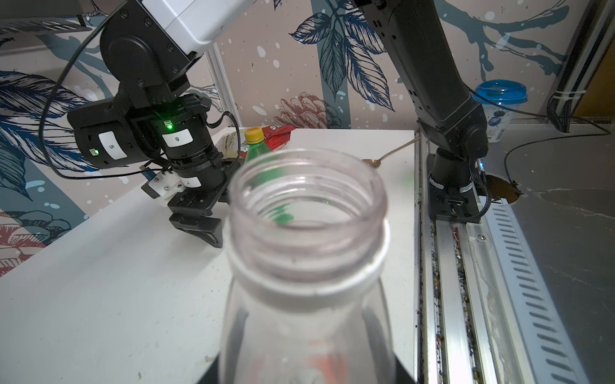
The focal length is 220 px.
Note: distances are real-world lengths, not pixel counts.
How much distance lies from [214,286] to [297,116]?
2.088 feet

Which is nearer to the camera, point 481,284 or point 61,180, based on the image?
point 481,284

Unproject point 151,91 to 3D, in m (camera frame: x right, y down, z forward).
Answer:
(-0.154, -0.089, 0.214)

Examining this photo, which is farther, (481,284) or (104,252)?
(104,252)

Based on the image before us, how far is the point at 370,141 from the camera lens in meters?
0.613

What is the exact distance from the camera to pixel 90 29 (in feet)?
1.408

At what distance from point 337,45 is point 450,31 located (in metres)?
0.283

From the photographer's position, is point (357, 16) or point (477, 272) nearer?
point (477, 272)

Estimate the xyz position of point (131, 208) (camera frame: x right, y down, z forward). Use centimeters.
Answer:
(-42.6, 4.8, 52.7)

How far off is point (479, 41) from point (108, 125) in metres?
0.746

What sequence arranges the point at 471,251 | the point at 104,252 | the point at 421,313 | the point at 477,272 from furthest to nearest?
the point at 104,252 → the point at 471,251 → the point at 477,272 → the point at 421,313

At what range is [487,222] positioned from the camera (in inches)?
13.62

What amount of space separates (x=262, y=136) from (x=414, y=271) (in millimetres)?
299

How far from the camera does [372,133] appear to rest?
0.649m

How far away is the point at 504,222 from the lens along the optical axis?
33.9 cm

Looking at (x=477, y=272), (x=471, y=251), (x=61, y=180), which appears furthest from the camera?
(x=61, y=180)

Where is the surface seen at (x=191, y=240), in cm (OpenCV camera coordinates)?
(-21.8, 9.5, 40.9)

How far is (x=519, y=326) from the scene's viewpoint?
0.235 m

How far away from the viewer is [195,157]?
0.891 feet

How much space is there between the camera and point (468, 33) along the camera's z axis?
0.520 m

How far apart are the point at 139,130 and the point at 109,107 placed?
3.2cm

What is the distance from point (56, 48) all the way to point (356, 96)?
2.445 ft

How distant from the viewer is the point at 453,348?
0.231 m
